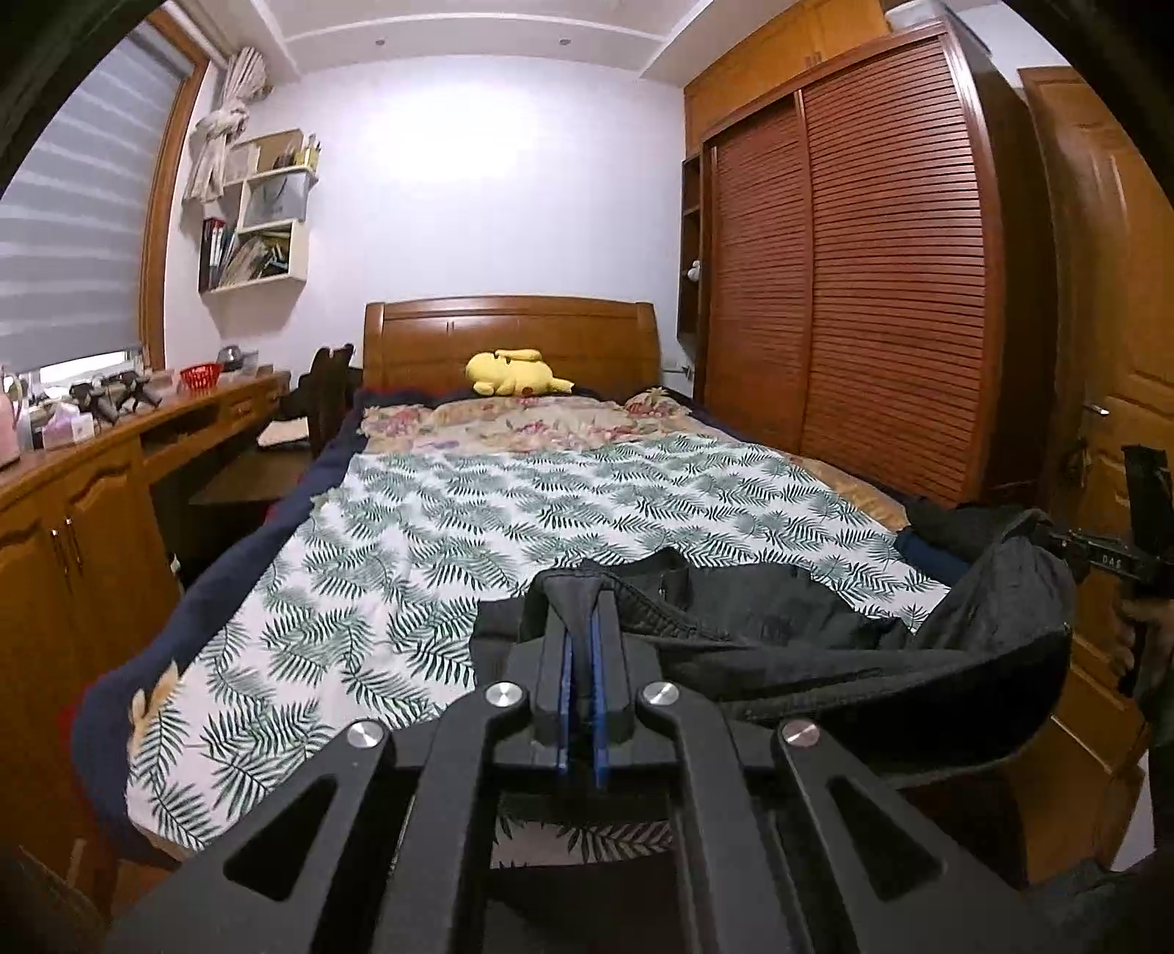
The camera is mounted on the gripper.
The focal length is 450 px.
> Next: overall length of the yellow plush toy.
1.2 ft
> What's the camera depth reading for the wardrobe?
3.3 ft
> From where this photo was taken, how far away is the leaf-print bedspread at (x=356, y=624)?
1.7 ft
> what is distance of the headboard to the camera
7.1 ft
